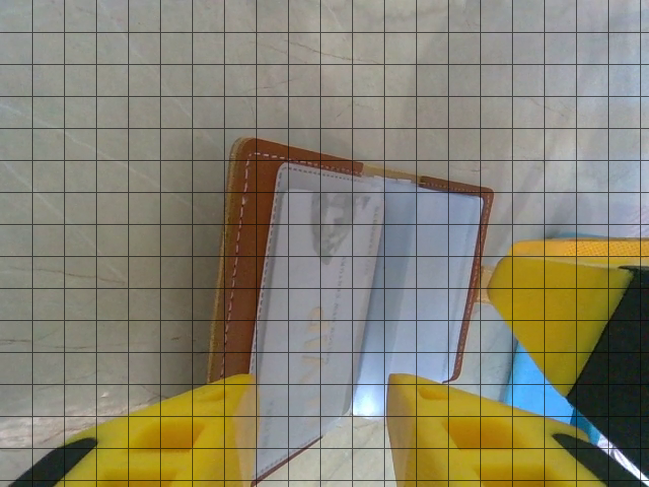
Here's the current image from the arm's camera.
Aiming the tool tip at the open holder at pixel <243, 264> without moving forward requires 2 cm to the left and 2 cm up.
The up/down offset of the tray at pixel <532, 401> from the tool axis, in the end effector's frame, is 13 cm down.
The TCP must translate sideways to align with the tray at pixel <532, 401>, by 14 cm to the right.
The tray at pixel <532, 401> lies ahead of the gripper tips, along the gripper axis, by 12 cm.
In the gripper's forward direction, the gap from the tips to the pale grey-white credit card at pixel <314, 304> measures 4 cm.
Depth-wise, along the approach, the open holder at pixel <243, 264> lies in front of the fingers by 2 cm.
